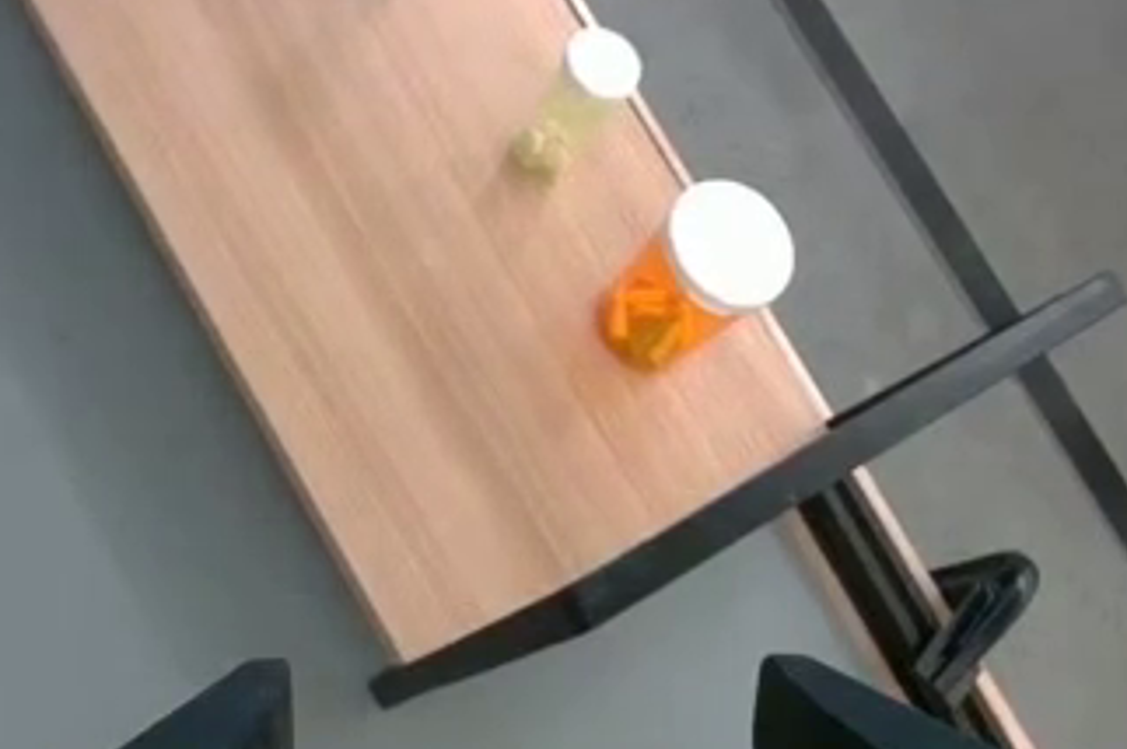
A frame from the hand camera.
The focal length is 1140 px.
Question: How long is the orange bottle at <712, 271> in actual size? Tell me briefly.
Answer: I'd put the orange bottle at <712, 271> at 72 millimetres.

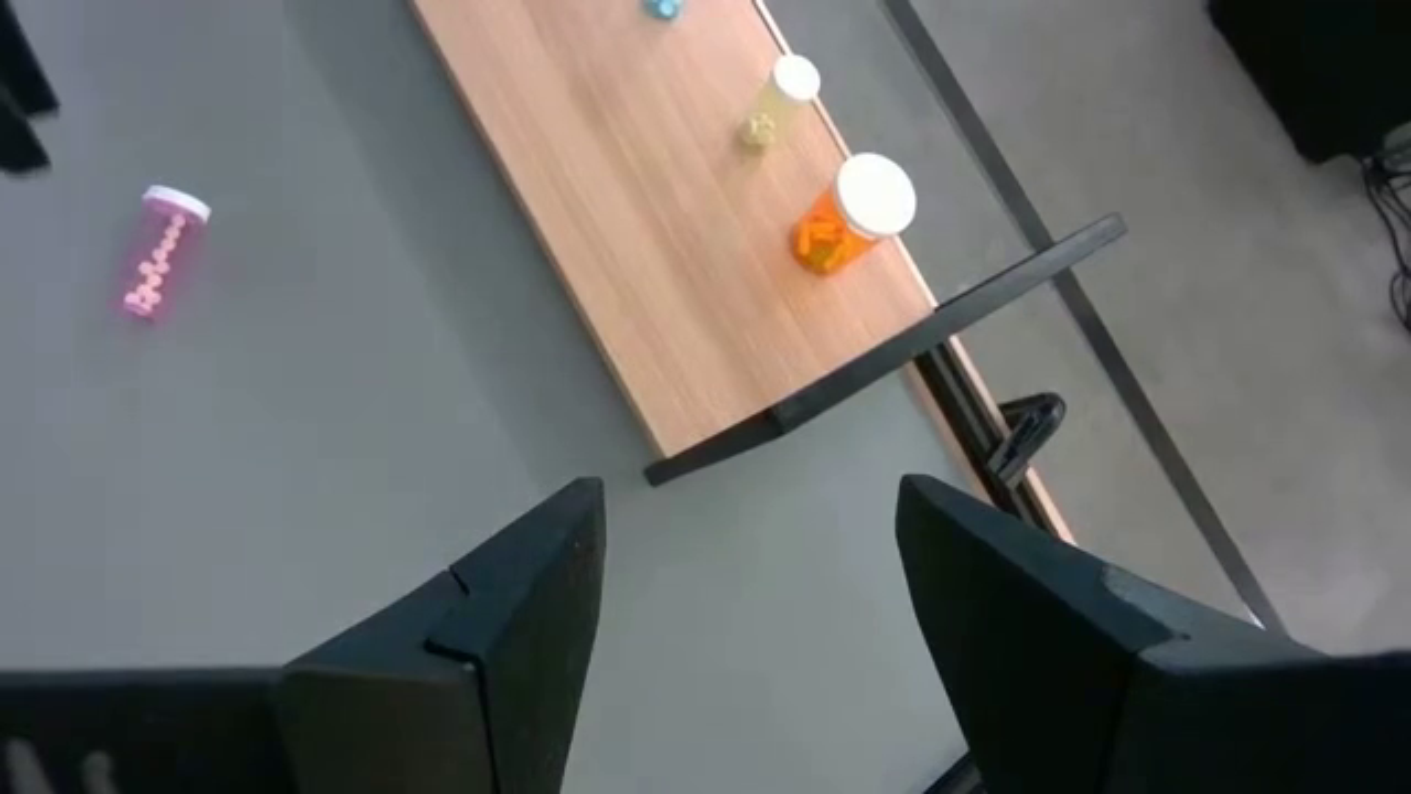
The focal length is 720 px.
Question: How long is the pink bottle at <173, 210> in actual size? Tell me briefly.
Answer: I'd put the pink bottle at <173, 210> at 63 millimetres.

